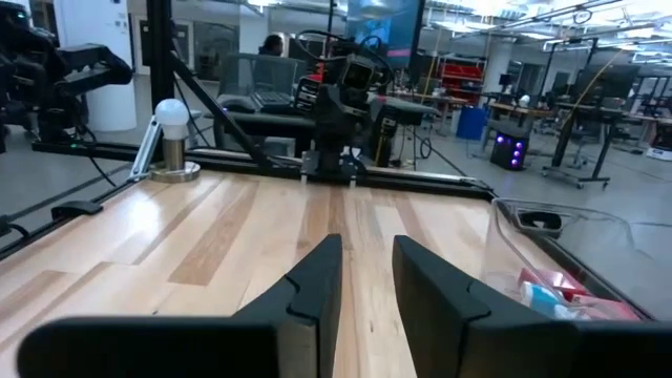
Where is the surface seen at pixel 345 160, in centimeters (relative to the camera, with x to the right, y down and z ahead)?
(2.1, -7.2, 79.9)

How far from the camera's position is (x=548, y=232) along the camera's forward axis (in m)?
0.600

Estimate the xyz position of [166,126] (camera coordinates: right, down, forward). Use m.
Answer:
(-0.327, -0.123, 0.648)

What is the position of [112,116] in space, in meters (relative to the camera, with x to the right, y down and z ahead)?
(-2.221, -0.742, 3.345)

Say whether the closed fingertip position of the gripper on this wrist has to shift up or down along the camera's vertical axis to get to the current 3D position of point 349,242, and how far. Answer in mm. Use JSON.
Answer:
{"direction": "down", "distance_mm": 59}

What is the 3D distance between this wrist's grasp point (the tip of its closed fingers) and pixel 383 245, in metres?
0.422

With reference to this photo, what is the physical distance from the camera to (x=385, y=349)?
0.325 metres

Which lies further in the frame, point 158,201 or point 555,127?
point 555,127

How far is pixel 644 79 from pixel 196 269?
5.954 m

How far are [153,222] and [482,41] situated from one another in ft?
17.365

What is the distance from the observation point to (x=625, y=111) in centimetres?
407.3

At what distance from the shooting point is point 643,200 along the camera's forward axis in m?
3.912

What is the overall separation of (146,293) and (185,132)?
402 millimetres

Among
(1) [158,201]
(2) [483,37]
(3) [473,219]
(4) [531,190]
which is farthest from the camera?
(2) [483,37]

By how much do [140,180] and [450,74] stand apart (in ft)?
16.302

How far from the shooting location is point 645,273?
426 mm

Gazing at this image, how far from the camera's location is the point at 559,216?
628 millimetres

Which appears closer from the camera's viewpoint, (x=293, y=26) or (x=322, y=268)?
(x=322, y=268)

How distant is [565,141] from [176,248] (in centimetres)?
528.6

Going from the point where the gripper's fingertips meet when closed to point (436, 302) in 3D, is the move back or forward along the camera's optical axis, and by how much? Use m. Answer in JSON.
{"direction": "back", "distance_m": 0.039}

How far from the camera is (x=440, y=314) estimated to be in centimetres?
6.8

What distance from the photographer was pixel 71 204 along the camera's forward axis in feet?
1.650

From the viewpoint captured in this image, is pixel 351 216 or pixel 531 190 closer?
pixel 351 216

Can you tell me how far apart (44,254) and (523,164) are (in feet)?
16.812

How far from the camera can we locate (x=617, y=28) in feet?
14.475

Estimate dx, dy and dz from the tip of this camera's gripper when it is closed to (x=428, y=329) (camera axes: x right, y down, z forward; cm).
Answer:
(1.0, 1.2, -3.5)

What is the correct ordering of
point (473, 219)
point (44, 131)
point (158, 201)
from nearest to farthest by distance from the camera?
point (158, 201) → point (473, 219) → point (44, 131)
